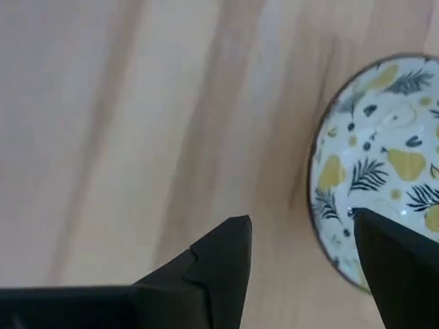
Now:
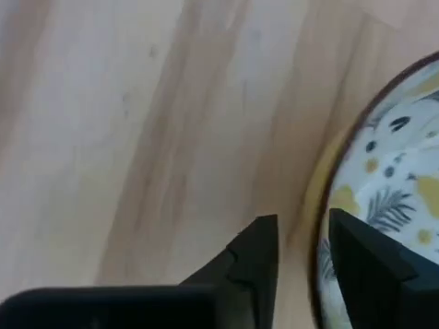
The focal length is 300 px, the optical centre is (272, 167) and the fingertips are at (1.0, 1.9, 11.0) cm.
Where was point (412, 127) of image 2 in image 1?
[380, 112]
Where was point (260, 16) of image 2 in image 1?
[262, 44]
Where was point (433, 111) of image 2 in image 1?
[393, 100]
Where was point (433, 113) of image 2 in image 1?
[394, 101]
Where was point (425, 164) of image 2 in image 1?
[394, 140]
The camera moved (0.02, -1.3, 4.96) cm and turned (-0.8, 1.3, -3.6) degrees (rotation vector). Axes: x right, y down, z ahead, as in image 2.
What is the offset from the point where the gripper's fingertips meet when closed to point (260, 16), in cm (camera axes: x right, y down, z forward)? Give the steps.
In image 1: (262, 44)
Lens distortion: small
Corrected for the turn = (262, 44) rotated by (0.8, -1.3, 3.6) degrees = (263, 38)
Parallax in y = 38 - 16 = 22 px
Pixels from centre = 38 - 167 = -129 px
Depth = (focal length * move down - pixels from centre * move ahead) / parallax = (300 * (-1.3) - (-129) * 4.96) / 22 = (-390 - (-639.84)) / 22 = 249.84 / 22 = 11.4 cm
Right of the camera = (x - centre x) * depth / focal length = (260 - 272) * 11.4 / 300 = -0.5 cm
Down from the camera = (y - centre y) * depth / focal length = (16 - 167) * 11.4 / 300 = -5.7 cm
From the fingertips = (right, down, depth) - fingertips = (-0.5, -5.7, 11.4) - (1.0, 1.9, 11.0) = (-1.5, -7.6, 0.4) cm
Between the fingers? no
